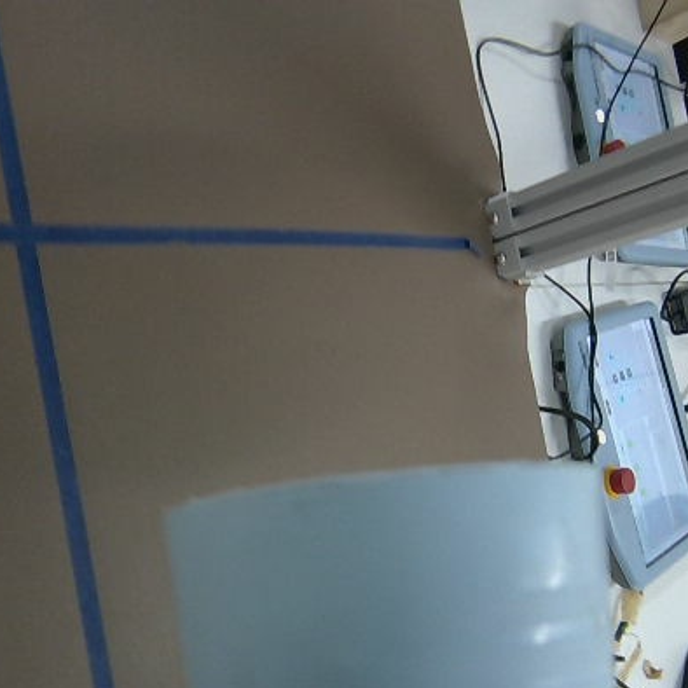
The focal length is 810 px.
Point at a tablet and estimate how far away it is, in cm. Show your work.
Pixel: (655, 522)
Edges: (598, 312), (663, 569)
Apparent size = √((663 - 598)² + (569 - 312)²) = 265 px
Actual size ≈ 29.8 cm
Depth = focal length × actual size / apparent size = 810 × 29.8 / 265 = 91.1 cm
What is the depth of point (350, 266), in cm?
53.2
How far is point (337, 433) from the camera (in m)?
0.50
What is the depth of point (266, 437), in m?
0.47
